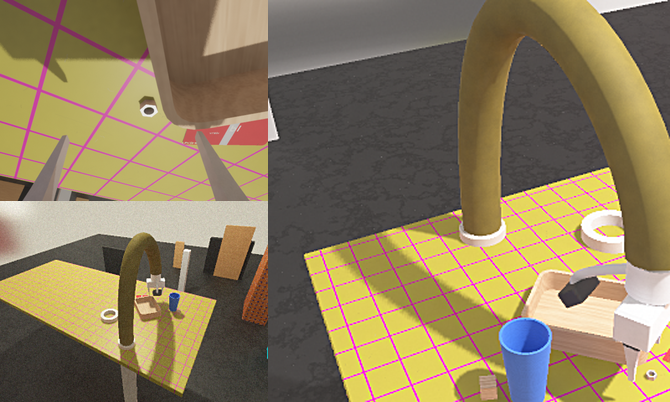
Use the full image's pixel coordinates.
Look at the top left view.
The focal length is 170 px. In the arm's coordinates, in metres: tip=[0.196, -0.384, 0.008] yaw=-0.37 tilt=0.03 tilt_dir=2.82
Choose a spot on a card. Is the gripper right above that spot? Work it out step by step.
Card: at (233, 134)
Going straight down, the gripper lands at: (133, 98)
Offset right in the picture ≈ 0.097 m
Offset up in the picture ≈ -0.046 m
Picture right, in the arm's axes = (cos(yaw), sin(yaw)) = (cos(-0.37), sin(-0.37)) = (0.932, -0.362)
Picture up, in the arm's axes = (-sin(yaw), cos(yaw)) = (0.362, 0.932)
Move = offset right × picture right + offset up × picture up = 0.097 × (0.932, -0.362) + (-0.046) × (0.362, 0.932) = (0.074, -0.078) m
New position = tip + move = (0.196, -0.384) + (0.074, -0.078) = (0.270, -0.462) m
Distance to move = √(0.074² + (-0.078)²) = 0.108 m
Lined up (within 0.02 m)? 0.108 ≥ 0.02, so no
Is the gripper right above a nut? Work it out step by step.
Nut: at (149, 111)
Going straight down, the gripper lands at: (133, 98)
Offset right in the picture ≈ 0.013 m
Offset up in the picture ≈ -0.012 m
Picture right, in the arm's axes = (cos(yaw), sin(yaw)) = (cos(-0.37), sin(-0.37)) = (0.932, -0.362)
Picture up, in the arm's axes = (-sin(yaw), cos(yaw)) = (0.362, 0.932)
Move = offset right × picture right + offset up × picture up = 0.013 × (0.932, -0.362) + (-0.012) × (0.362, 0.932) = (0.008, -0.016) m
New position = tip + move = (0.196, -0.384) + (0.008, -0.016) = (0.204, -0.400) m
Distance to move = √(0.008² + (-0.016)²) = 0.018 m
Lined up (within 0.02 m)? 0.018 < 0.02, so yes
